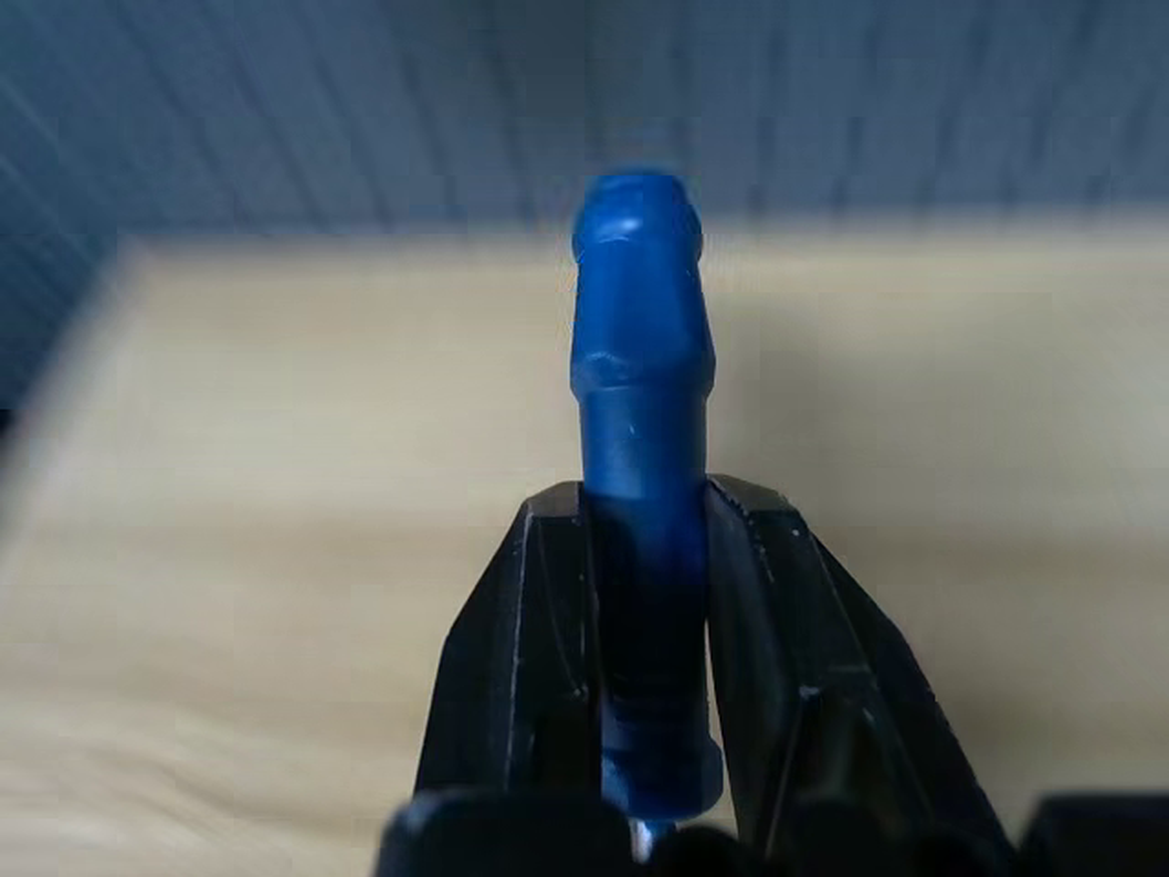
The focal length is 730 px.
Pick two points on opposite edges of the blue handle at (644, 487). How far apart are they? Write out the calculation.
Real size ≈ 9.2 cm
Edges: (639, 174), (650, 819)
Size in pixels = sqrt((650 - 639)^2 + (819 - 174)^2) = 645 px
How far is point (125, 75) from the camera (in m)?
0.21
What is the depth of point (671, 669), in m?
0.09
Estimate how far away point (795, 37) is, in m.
0.18
